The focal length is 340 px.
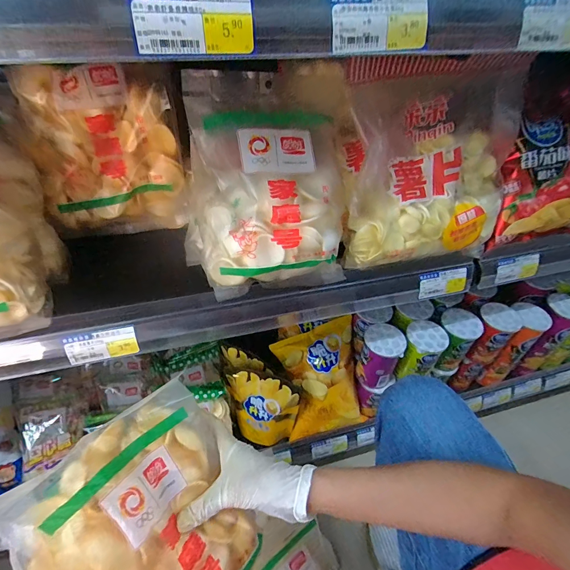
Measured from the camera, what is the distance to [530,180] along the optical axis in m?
0.42

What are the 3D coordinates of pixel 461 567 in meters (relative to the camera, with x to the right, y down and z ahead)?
(0.191, 0.305, 0.363)

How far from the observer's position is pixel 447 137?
1.296 ft

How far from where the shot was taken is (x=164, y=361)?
2.062 feet

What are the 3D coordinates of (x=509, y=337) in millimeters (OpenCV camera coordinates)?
(408, 95, 610)

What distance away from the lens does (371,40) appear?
0.808ft

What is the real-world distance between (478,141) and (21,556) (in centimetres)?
57.8

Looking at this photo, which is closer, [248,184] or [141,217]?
[248,184]

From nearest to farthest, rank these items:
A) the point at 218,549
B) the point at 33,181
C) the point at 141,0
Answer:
the point at 141,0
the point at 218,549
the point at 33,181

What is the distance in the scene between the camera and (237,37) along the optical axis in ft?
0.74

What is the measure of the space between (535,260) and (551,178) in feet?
0.43

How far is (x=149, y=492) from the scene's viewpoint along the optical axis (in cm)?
30.9

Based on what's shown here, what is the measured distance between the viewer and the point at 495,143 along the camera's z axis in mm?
403

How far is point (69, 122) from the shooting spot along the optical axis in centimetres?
38.6

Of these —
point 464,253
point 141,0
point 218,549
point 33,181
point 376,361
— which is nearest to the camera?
point 141,0

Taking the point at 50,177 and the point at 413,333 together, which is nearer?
the point at 50,177

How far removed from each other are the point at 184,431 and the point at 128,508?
9.0 cm

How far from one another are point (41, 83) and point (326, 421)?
0.64 metres

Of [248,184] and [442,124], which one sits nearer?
[248,184]

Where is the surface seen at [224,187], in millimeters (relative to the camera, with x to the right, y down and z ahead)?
(-69, -111, 383)

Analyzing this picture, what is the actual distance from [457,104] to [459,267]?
0.21m

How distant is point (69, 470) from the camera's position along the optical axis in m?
0.29

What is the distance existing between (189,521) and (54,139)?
1.430 feet
